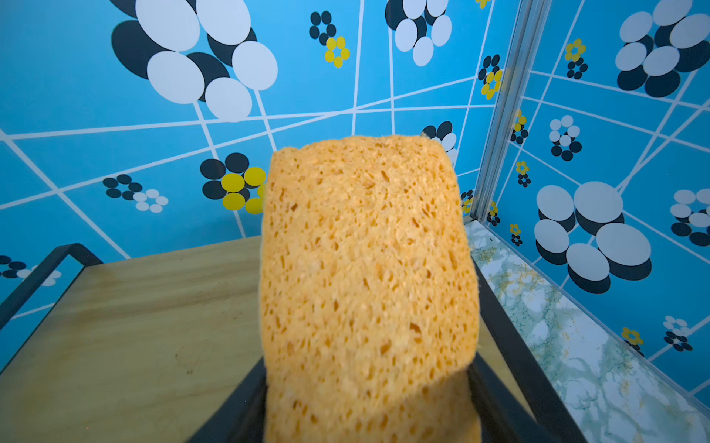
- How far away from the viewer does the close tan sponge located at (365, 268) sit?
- Its depth is about 72 millimeters.
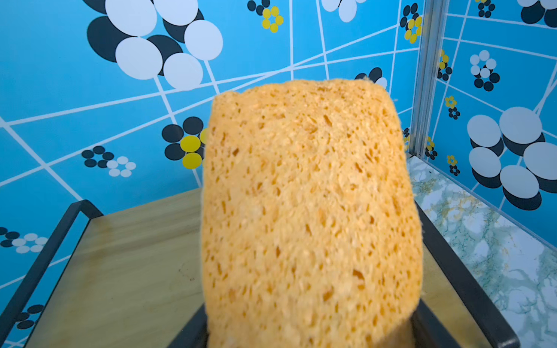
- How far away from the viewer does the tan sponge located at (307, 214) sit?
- Its depth is about 65 millimeters.
